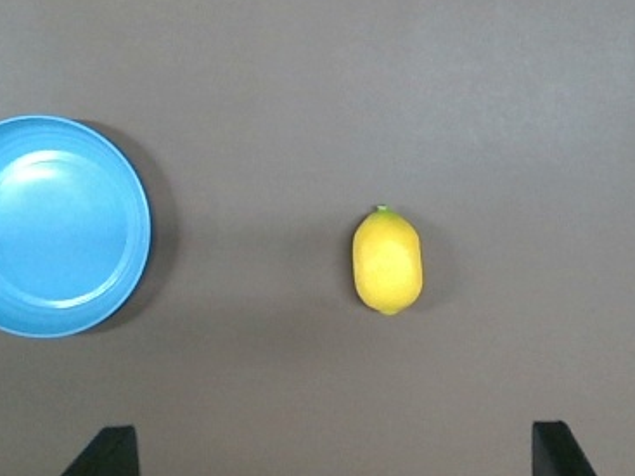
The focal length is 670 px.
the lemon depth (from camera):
54 cm
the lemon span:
9 cm
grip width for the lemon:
6 cm
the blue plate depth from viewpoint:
60 cm
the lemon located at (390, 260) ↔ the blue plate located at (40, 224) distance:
32 cm
